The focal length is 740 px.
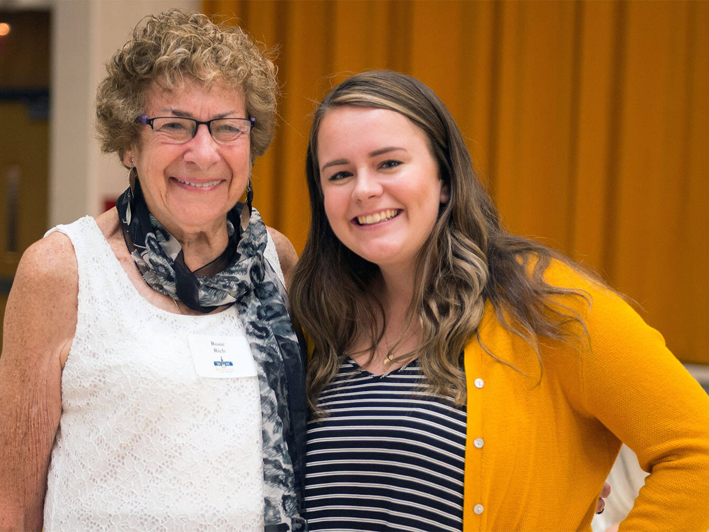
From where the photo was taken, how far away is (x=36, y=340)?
4.93 feet

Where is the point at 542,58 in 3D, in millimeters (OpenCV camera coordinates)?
(1099, -1217, 4358)

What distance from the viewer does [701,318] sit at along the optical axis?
13.7 feet

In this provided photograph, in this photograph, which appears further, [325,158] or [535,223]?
[535,223]

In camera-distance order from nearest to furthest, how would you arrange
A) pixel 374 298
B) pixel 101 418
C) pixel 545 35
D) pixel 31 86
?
pixel 101 418
pixel 374 298
pixel 545 35
pixel 31 86

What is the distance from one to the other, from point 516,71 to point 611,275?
4.36ft

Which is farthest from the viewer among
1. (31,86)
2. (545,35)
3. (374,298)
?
(31,86)

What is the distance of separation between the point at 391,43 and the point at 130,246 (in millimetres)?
3351

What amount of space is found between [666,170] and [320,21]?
2.31m

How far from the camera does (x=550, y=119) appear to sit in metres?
4.38

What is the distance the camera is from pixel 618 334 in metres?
1.52

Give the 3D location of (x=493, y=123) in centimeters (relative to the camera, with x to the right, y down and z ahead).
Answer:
(84, -86, 451)

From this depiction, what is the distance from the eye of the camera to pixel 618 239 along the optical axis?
4.28 meters

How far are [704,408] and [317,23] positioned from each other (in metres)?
3.90

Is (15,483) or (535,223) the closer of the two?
(15,483)

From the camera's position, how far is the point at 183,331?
165 cm

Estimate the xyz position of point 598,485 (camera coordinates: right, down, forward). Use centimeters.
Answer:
(54, 49, 166)

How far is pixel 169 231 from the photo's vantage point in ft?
5.77

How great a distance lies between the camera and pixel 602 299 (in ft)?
5.13

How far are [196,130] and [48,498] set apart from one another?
2.87 feet

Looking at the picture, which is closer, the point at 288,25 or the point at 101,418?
the point at 101,418

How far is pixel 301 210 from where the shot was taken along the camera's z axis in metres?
4.89

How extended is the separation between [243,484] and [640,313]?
11.0ft
